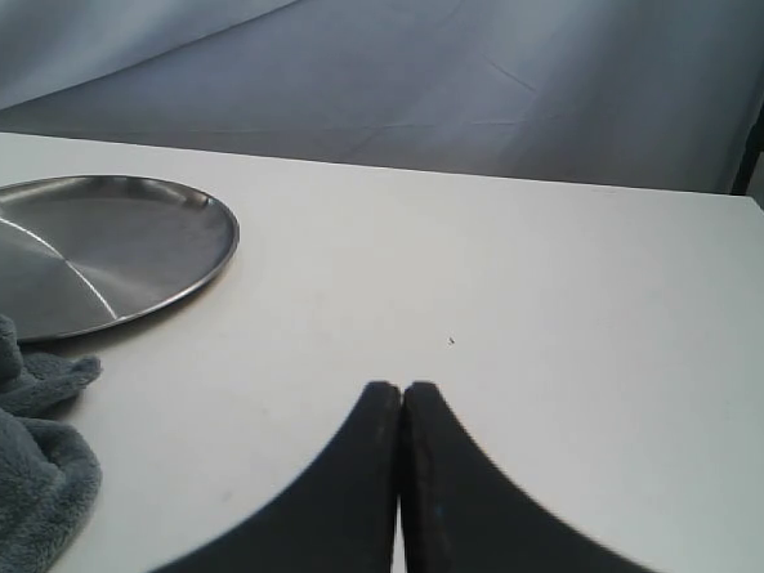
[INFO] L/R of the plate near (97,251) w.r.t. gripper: Left
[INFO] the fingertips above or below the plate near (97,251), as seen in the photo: Below
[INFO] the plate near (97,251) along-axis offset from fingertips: 31.3 cm
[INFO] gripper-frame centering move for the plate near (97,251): Left by 19.7 cm, down by 5.7 cm
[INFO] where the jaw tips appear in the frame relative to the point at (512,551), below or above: Above
